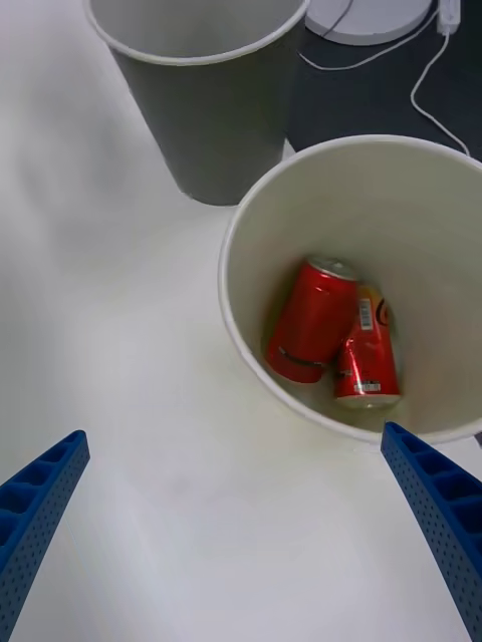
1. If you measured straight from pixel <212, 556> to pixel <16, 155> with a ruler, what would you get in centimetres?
62.0 centimeters.
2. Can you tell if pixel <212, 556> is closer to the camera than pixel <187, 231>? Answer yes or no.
Yes.
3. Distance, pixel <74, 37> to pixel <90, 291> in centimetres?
49.1 centimeters.
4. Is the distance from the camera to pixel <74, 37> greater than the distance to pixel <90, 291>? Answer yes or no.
Yes.
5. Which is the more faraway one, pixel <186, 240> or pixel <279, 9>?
Pixel <186, 240>.
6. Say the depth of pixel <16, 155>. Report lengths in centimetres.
60.0 centimeters.
